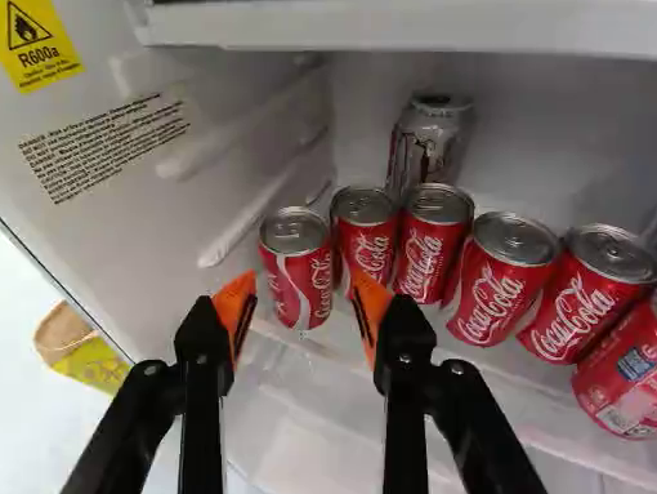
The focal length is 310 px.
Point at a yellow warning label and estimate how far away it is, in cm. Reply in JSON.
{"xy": [21, 26], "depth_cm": 11.7}
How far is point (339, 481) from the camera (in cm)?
48.7
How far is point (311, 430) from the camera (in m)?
0.54
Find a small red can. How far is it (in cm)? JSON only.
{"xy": [501, 271], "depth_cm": 20.0}
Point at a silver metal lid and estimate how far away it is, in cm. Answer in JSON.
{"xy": [518, 241], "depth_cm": 20.6}
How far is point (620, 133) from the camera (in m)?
0.29
